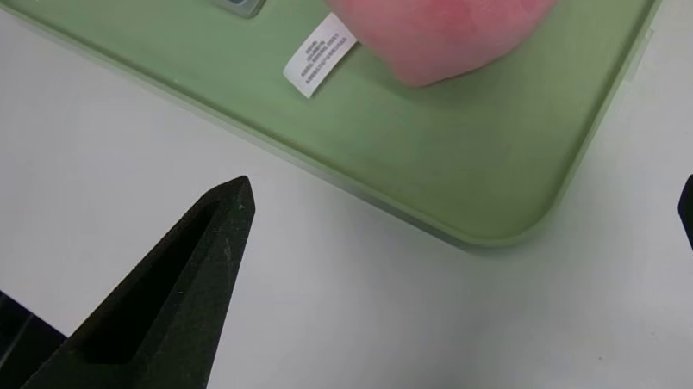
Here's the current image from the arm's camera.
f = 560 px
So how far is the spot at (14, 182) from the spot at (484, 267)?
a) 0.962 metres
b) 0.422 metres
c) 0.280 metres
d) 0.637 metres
c
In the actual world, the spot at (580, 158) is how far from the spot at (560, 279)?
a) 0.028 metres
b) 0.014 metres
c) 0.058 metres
c
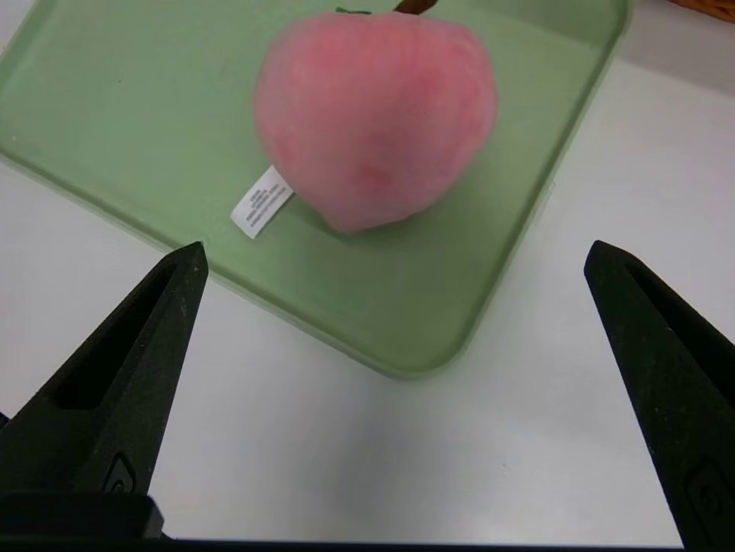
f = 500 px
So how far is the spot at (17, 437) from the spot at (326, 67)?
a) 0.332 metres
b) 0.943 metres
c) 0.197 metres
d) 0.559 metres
c
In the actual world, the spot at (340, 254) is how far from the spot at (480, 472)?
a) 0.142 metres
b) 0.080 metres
a
